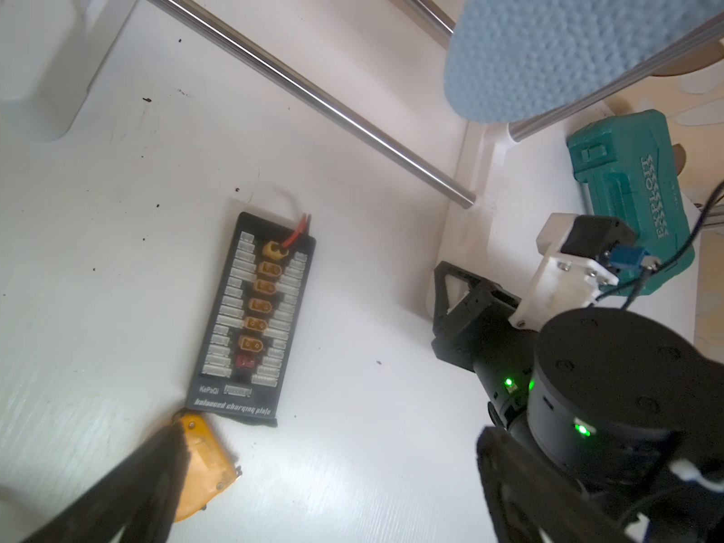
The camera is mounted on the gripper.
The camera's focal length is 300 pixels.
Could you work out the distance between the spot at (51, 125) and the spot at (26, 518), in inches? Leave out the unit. 9.3
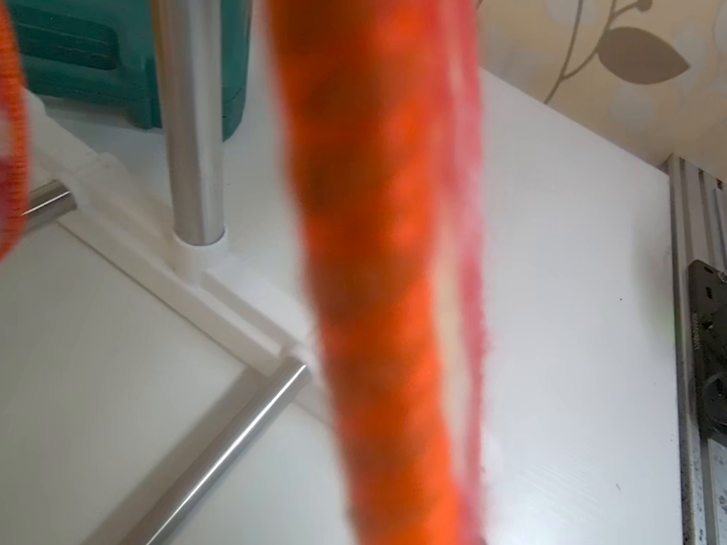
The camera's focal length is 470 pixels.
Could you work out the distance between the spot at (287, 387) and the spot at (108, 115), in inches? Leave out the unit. 9.5
